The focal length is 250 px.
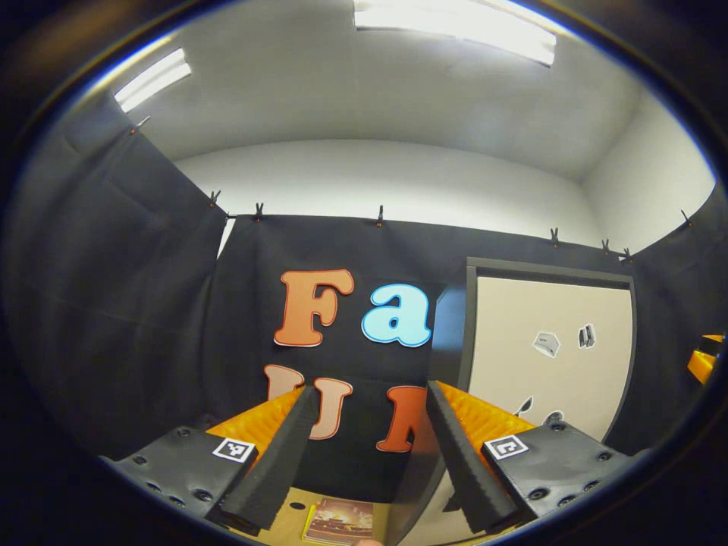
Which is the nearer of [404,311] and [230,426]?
[230,426]

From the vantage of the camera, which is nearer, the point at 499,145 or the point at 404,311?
the point at 404,311

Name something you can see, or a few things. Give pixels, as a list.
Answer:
- coaster (340, 521)

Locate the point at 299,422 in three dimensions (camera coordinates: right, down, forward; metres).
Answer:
(-0.034, 0.088, 0.100)

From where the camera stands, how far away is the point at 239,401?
690mm

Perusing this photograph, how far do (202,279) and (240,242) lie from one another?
9.63 inches

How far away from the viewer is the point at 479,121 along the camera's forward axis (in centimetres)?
123.8

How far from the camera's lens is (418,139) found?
156.6 cm

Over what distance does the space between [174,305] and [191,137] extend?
2.114 meters

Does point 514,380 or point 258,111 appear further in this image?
point 258,111

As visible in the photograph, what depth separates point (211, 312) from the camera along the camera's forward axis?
2.566ft

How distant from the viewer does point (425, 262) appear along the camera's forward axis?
827 mm

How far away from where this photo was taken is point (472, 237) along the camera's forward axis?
84.5cm

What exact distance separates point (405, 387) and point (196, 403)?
77.1 cm

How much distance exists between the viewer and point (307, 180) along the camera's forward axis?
1.474m

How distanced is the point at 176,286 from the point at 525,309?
3.227ft

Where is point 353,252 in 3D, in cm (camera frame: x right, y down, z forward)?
(-4.1, -8.7, 88.4)

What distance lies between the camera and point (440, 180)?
138.5cm
